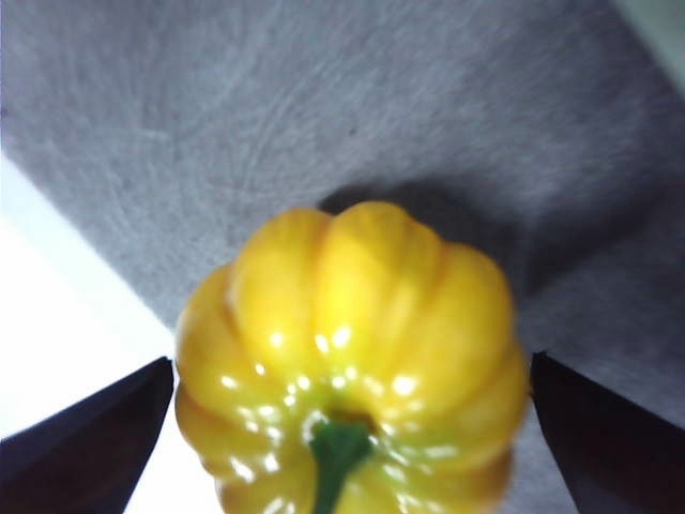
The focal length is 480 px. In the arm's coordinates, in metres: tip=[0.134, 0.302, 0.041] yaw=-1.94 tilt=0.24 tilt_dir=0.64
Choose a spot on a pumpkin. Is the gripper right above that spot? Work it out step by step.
Pumpkin: at (347, 352)
Going straight down, the gripper lands at: (355, 371)
Offset right in the picture ≈ 0.005 m
Offset up in the picture ≈ 0.020 m
Picture right, in the arm's axes = (cos(yaw), sin(yaw)) = (cos(-1.94), sin(-1.94)) = (-0.361, -0.933)
Picture up, in the arm's axes = (-sin(yaw), cos(yaw)) = (0.933, -0.361)
Move = offset right × picture right + offset up × picture up = 0.005 × (-0.361, -0.933) + 0.020 × (0.933, -0.361) = (0.017, -0.012) m
Goal = tip + move = (0.134, 0.302) + (0.017, -0.012) = (0.151, 0.290) m
Distance to move = √(0.017² + (-0.012)²) = 0.021 m
Lined up (within 0.02 m)? 0.021 ≥ 0.02, so no
